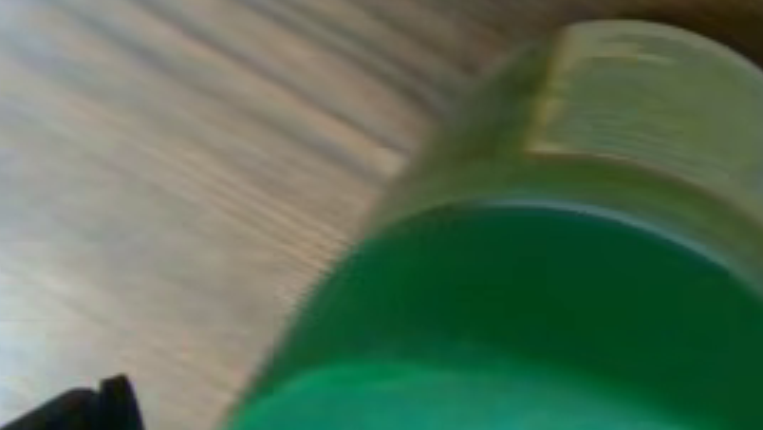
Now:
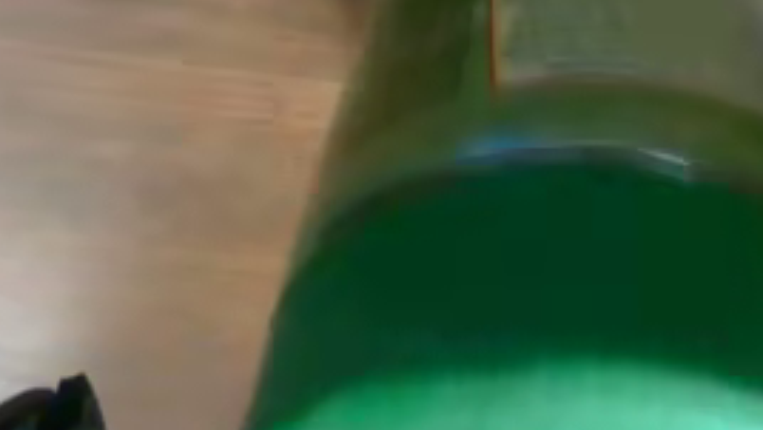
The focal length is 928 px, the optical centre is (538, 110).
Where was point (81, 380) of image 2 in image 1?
on the gripper
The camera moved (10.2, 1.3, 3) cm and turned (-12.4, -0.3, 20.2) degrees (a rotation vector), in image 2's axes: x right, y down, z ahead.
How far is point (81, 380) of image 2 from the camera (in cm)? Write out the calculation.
Match in image 1: it moves with the camera, so can't triangulate
Estimated depth ≈ 9.7 cm
